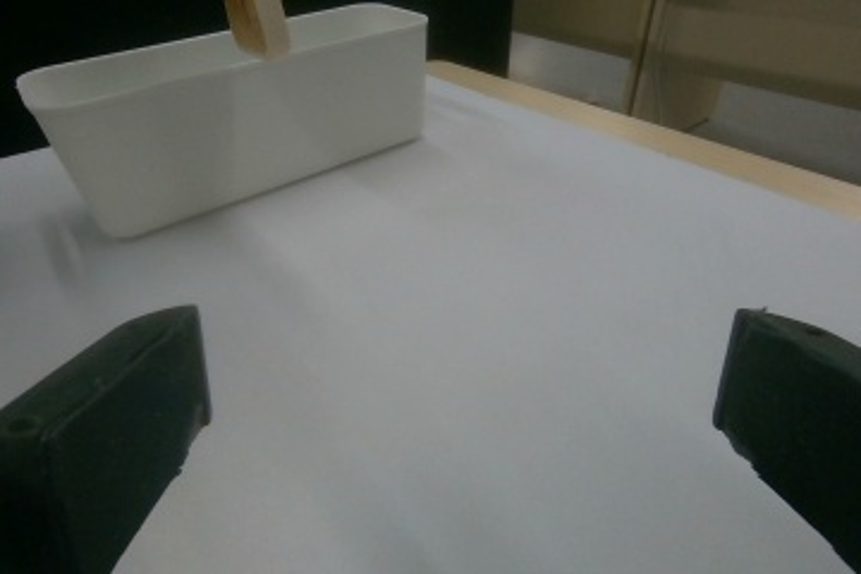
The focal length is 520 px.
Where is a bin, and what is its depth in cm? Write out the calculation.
Pixel: (228, 108)
Endpoints: (61, 162), (426, 32)
Size in pixels = sqrt((426 - 61)^2 + (162 - 32)^2) = 387 px
Real size ≈ 26.3 cm
Distance = focal length * real size / size in pixels = 520 * 26.3 / 387 = 35.3 cm
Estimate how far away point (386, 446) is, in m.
0.217
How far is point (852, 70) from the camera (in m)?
1.261
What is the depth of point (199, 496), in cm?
20.4
